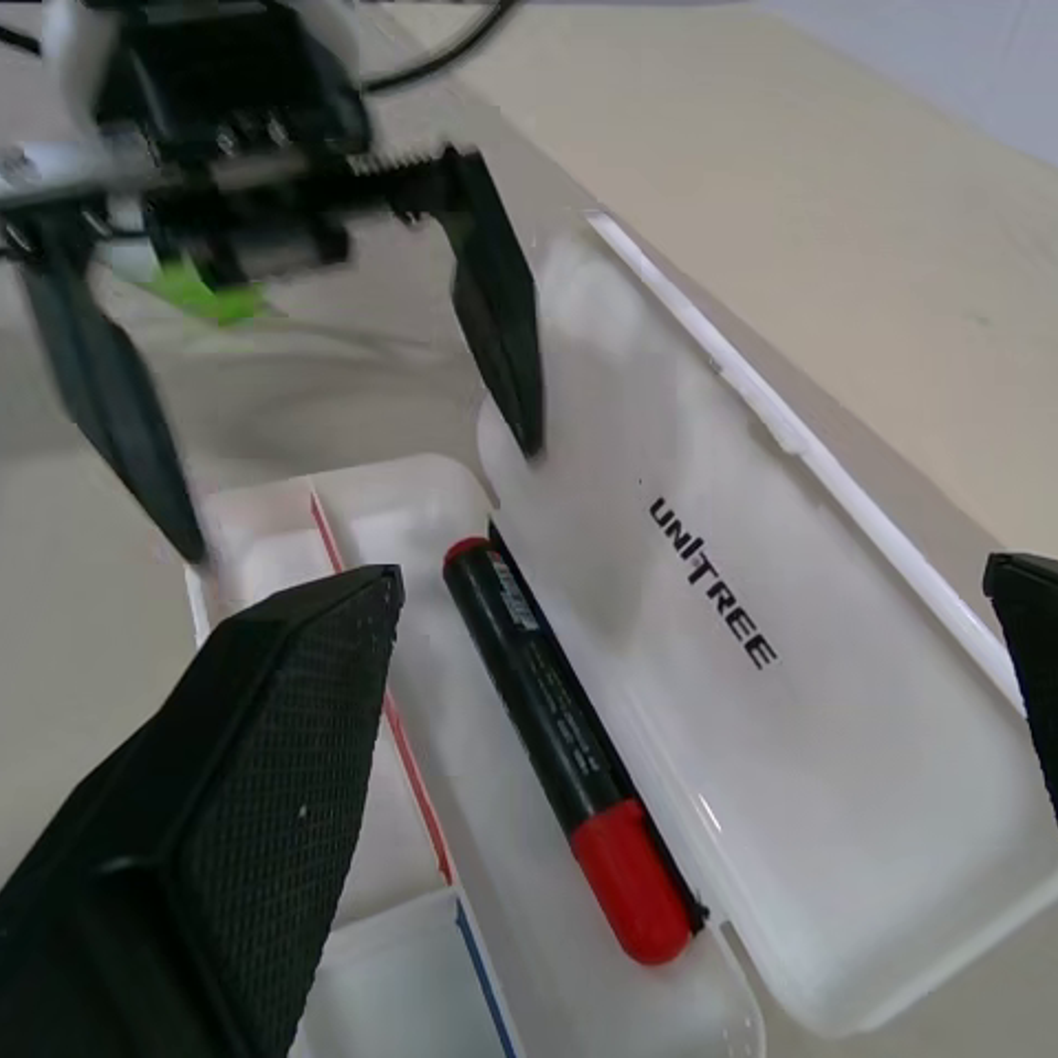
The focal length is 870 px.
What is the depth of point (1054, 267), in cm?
49.4
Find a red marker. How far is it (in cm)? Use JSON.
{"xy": [605, 821], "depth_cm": 19.9}
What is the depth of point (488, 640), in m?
0.233
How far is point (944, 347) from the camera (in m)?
0.416
